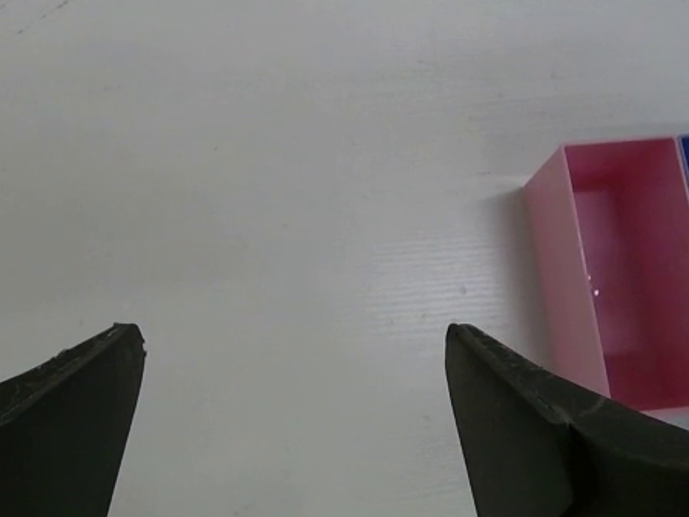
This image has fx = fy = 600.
Input: Find the depth of the spot at (665,315). Answer in mm. Roughly is fine. Say it as you would aloud.
Output: Three hundred ninety-eight millimetres
Input: Let me know the depth of the spot at (117,215). Answer in mm. Roughly is fine. Say it as you would aloud.
Output: Four hundred twenty-one millimetres
Input: What is the depth value of the spot at (384,108)? Answer in mm. Roughly is fine. Say it as you would aloud.
Output: Four hundred fifty-three millimetres
Input: What's the camera's distance to the spot at (662,368)? Answer in mm. Roughly is fine. Say it as you would aloud.
Output: Four hundred three millimetres
Input: Report the depth value at the spot at (639,401). Answer in mm. Roughly is fine. Say it as you would aloud.
Output: Four hundred seven millimetres
Input: What's the distance between the spot at (662,368) and the spot at (204,85)? Answer in mm. Roughly is fine. Say it as you would aloud.
Output: Three hundred seventy-eight millimetres
Input: Please report the distance between the lens and the spot at (204,85). Answer in mm. Roughly is fine. Say it as you would aloud.
Output: Four hundred fifty millimetres
